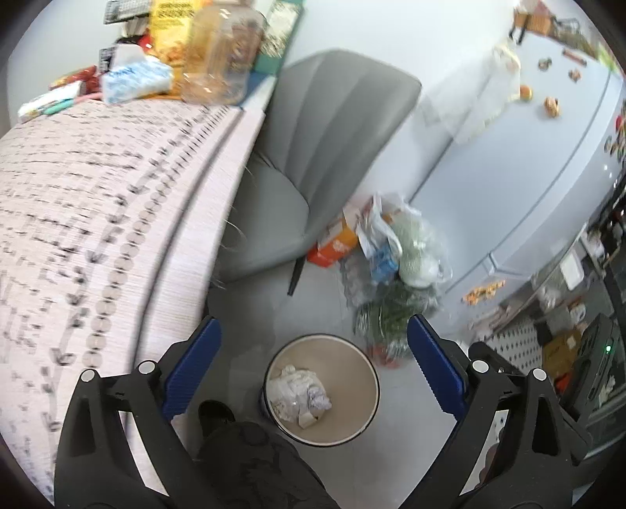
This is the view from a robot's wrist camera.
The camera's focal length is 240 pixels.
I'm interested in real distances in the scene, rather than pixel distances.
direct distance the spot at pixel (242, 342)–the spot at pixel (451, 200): 96.2 cm
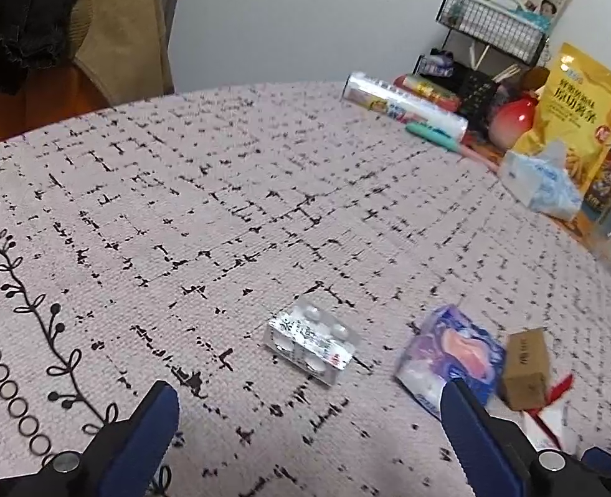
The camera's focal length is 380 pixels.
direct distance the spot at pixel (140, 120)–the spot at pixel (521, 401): 40.7 cm
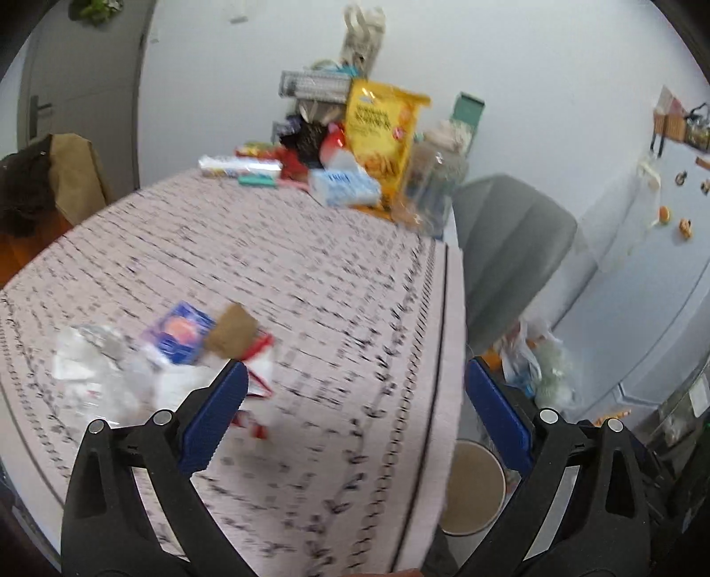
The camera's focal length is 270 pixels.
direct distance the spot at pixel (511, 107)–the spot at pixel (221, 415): 103.7 cm
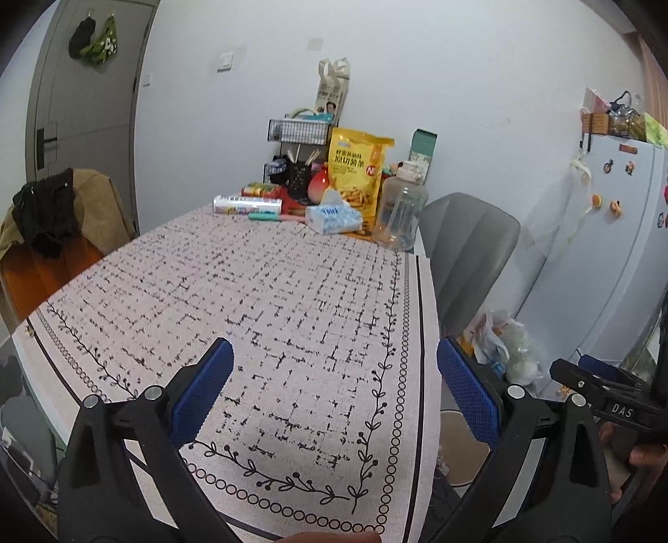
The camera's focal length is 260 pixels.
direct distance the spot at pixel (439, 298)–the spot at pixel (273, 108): 110.5 cm
